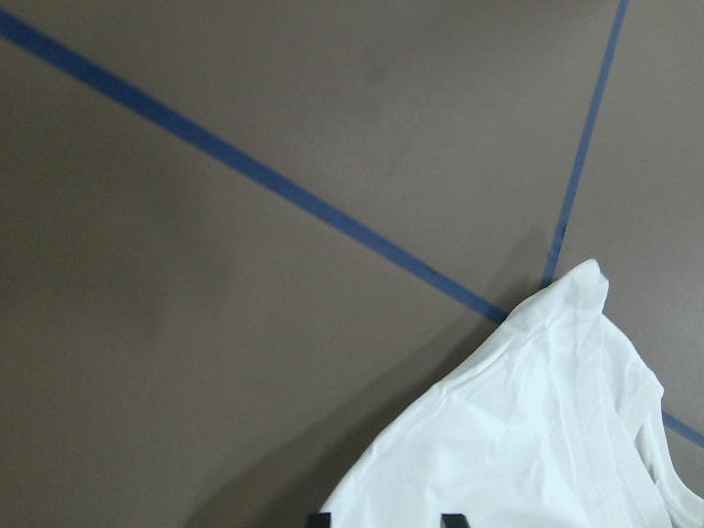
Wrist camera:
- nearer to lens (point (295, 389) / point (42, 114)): point (42, 114)
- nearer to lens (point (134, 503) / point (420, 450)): point (134, 503)
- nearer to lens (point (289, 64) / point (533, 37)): point (289, 64)
